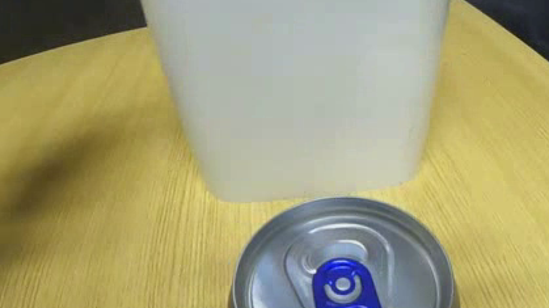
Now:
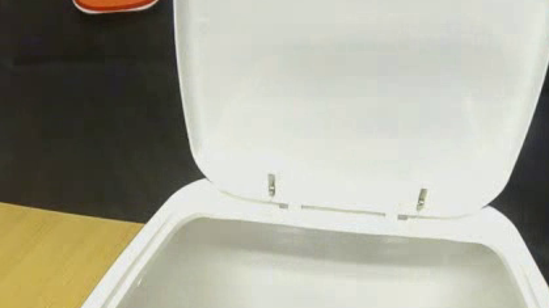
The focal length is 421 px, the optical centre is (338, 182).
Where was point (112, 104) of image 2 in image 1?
out of view
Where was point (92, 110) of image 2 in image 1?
out of view
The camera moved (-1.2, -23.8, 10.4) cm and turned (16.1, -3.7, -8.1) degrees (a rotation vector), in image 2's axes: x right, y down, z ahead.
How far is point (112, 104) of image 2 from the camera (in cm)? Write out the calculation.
Match in image 1: out of view, so can't triangulate
Depth by eye ≈ 45.1 cm
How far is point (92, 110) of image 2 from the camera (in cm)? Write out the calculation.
Match in image 1: out of view, so can't triangulate
Depth by eye ≈ 45.8 cm
